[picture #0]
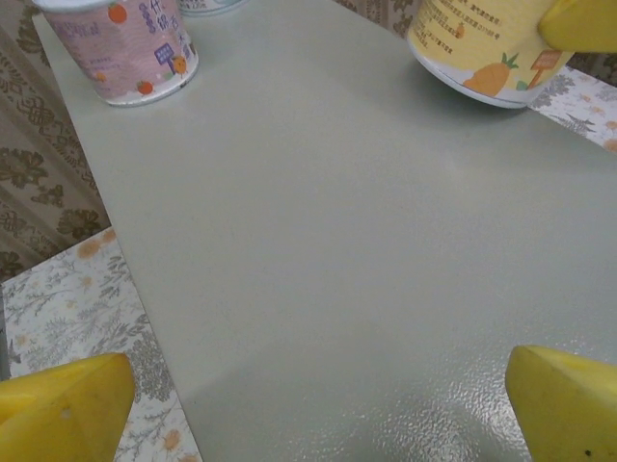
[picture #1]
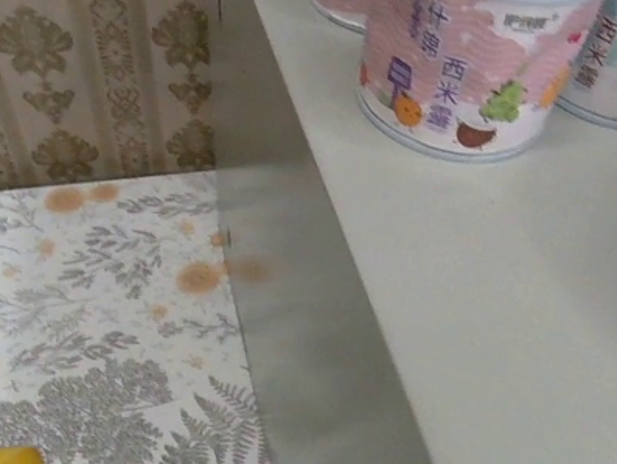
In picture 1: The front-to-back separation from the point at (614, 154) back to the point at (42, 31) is 35.3 centimetres.
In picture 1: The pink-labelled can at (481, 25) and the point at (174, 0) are 47.1 centimetres apart.
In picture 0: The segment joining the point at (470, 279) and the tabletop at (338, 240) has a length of 5.4 centimetres.
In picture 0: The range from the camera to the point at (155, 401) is 47.8 centimetres.
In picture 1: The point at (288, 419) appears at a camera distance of 35.5 centimetres.
